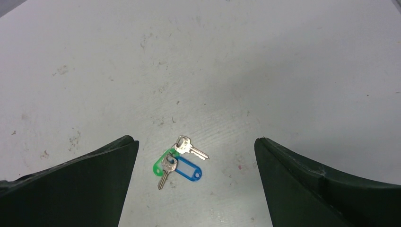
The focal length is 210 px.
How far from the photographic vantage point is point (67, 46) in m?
0.40

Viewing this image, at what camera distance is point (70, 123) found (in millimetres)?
368

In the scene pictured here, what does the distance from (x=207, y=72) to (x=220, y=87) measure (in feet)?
0.10

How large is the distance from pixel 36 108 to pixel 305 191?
0.48 meters

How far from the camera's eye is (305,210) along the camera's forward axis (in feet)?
0.26

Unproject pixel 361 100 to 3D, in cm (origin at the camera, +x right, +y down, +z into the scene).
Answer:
(20.1, -1.6, 25.2)

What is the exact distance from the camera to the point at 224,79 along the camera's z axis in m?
0.30

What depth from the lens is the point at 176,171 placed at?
0.983ft

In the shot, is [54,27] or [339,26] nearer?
[339,26]

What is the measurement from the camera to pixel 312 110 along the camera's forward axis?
26.5 cm

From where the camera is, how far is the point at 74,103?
372mm

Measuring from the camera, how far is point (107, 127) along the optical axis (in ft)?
1.13

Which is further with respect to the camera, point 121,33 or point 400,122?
point 121,33

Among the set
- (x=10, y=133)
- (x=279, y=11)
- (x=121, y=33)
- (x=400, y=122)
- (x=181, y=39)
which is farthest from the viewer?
(x=10, y=133)

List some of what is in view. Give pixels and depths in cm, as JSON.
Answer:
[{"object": "green tag", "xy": [159, 166], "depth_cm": 30.8}, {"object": "blue tag", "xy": [190, 170], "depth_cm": 29.4}]

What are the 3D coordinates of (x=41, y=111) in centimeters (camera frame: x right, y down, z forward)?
(-30.4, -0.3, 39.1)

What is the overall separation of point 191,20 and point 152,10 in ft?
0.26

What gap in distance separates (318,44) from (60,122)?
442 millimetres
